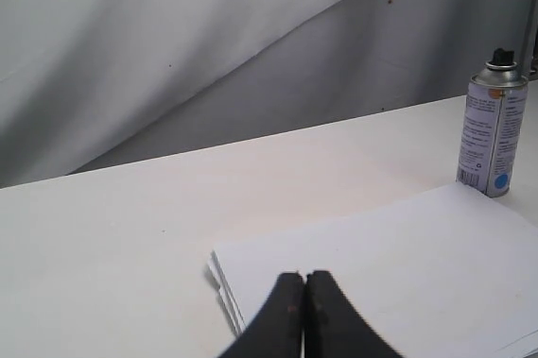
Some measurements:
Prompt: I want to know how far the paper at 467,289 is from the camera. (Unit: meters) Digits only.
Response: 0.40

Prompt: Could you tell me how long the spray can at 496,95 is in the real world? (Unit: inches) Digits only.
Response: 6

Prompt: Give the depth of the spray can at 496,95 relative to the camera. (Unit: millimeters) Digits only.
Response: 490

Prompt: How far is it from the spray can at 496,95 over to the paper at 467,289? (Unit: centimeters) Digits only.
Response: 21

